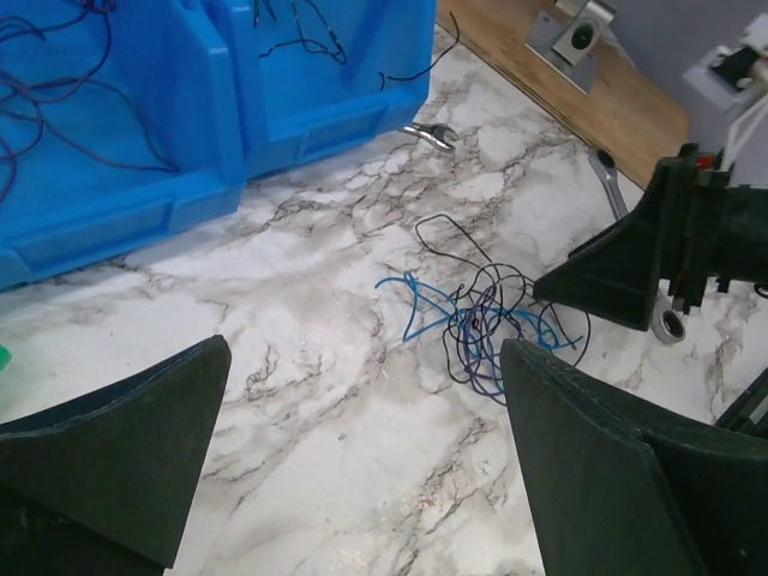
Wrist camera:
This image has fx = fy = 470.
Suppose this picture is shown in an ordinary, unmirrored preview. Does the silver wrench seen at (667, 327) appear on the left or right side of the small wrench seen at (438, 135)?
a: right b: left
-> a
Which way should the camera pan to push the silver wrench seen at (667, 327) further from the centre of the view, left or right?
a: right b: left
-> b
From the camera's view, which way would the small wrench seen at (438, 135) have to be slid to move it away from the gripper, left or right?
a: left b: right
-> b
